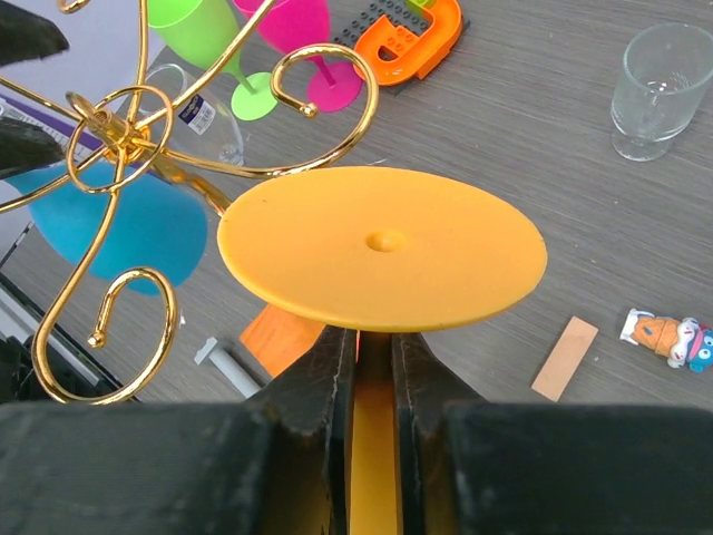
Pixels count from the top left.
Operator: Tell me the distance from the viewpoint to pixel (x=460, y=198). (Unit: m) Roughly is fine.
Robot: From where the picture was taken, pixel (x=460, y=198) is about 0.13 meters away.
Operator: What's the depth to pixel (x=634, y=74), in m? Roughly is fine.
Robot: Looking through the camera, pixel (x=634, y=74) is about 0.39 meters away.
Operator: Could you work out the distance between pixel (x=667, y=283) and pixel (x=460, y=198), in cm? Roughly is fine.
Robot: The Euclidean distance from pixel (x=667, y=283) to pixel (x=460, y=198) measures 38 centimeters.
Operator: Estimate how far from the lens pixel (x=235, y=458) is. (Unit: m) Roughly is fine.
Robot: The depth of pixel (x=235, y=458) is 0.03 meters.
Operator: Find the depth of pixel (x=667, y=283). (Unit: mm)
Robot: From the viewpoint of this photo, pixel (x=667, y=283) is 411 millimeters away.
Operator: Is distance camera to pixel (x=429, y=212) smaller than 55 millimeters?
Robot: no
